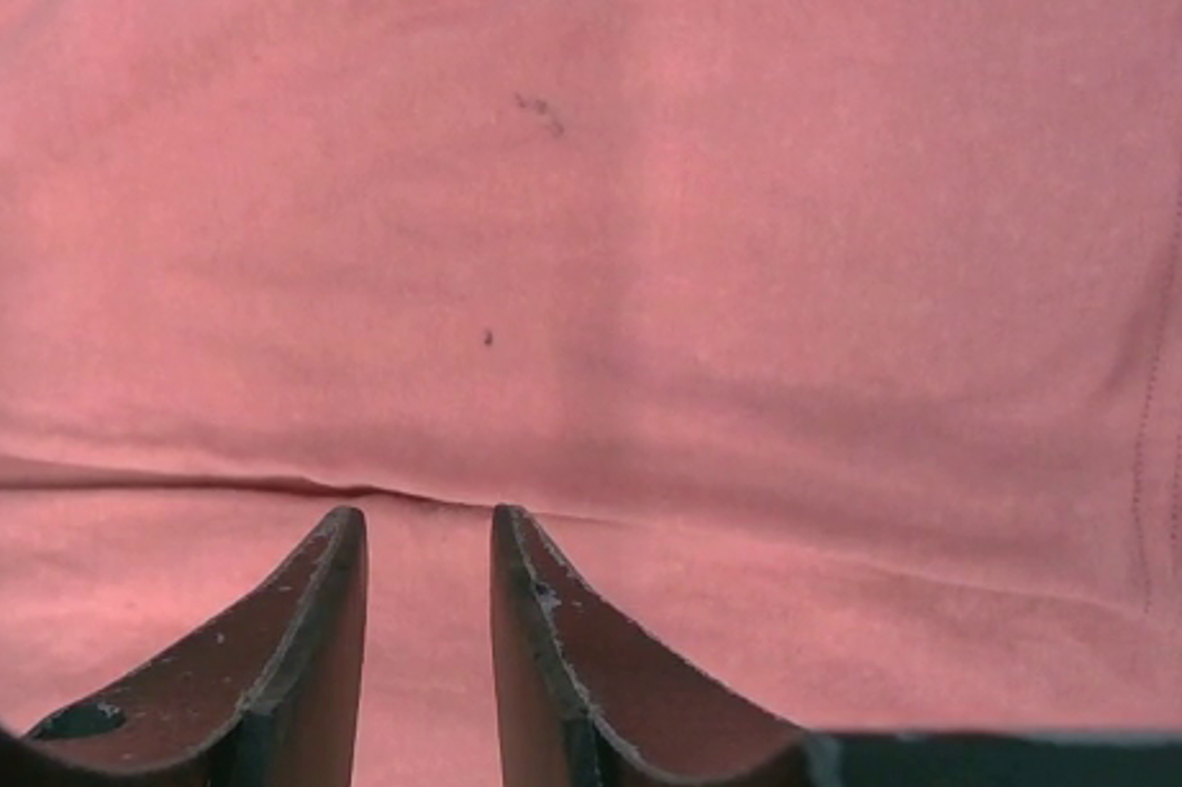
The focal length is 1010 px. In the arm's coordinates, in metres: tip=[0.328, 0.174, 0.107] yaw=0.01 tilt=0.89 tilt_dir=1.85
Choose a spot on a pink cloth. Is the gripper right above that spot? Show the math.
Pink cloth: at (796, 237)
Spot straight below the gripper: (547, 467)
Offset right in the image ≈ 0.054 m
Offset up in the image ≈ 0.050 m
Image right, in the arm's axes = (cos(yaw), sin(yaw)) = (cos(0.01), sin(0.01)) = (1.000, 0.010)
Image up, in the arm's axes = (-sin(yaw), cos(yaw)) = (-0.010, 1.000)
Move = offset right * image right + offset up * image up = 0.054 * (1.000, 0.010) + 0.050 * (-0.010, 1.000) = (0.053, 0.051) m
New position = tip + move = (0.328, 0.174) + (0.053, 0.051) = (0.381, 0.225) m
Length of the move = sqrt(0.053^2 + 0.051^2) = 0.074 m
Lined up (within 0.02 m)? 0.074 >= 0.02, so no
